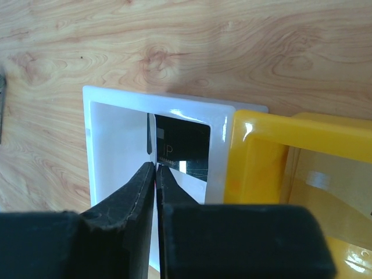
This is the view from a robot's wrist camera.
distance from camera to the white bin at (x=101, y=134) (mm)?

approx. 187 mm

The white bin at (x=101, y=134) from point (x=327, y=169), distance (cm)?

approx. 14.8 cm

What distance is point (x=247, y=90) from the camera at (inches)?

approx. 7.3 in

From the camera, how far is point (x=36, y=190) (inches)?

approx. 20.2 in

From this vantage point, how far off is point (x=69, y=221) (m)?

approx. 0.035 m

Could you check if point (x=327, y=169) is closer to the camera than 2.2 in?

no

